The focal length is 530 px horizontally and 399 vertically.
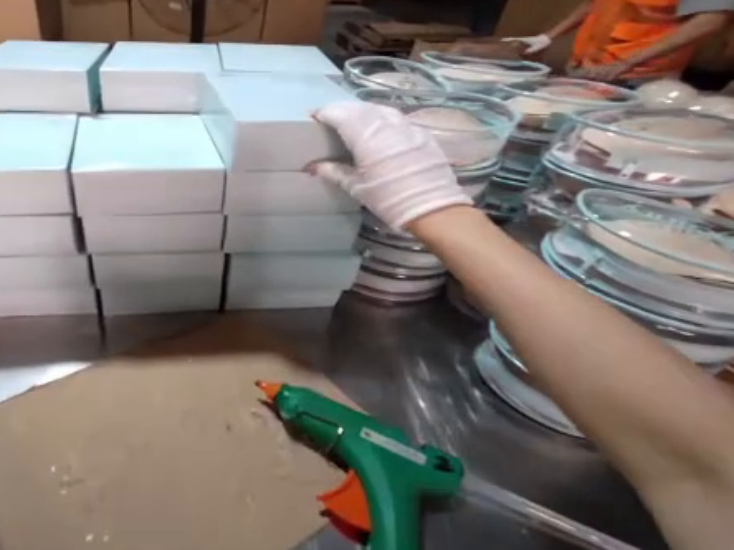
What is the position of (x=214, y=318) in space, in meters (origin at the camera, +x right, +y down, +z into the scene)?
(-0.164, 0.068, 0.585)

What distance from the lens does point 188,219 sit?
44.6 centimetres

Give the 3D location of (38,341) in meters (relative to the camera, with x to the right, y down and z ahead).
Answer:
(-0.353, 0.108, 0.536)

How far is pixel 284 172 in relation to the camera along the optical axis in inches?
17.05

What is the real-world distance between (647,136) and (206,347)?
0.498 m

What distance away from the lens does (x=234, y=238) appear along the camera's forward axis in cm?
48.4

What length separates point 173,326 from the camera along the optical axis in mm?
565

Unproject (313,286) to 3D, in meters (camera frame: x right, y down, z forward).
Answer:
(-0.055, 0.017, 0.573)

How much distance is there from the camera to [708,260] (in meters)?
0.585

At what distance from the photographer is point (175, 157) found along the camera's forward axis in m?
0.397

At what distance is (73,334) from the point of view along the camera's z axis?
21.51 inches

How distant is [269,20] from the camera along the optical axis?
2.250 meters

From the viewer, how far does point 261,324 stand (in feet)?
1.967
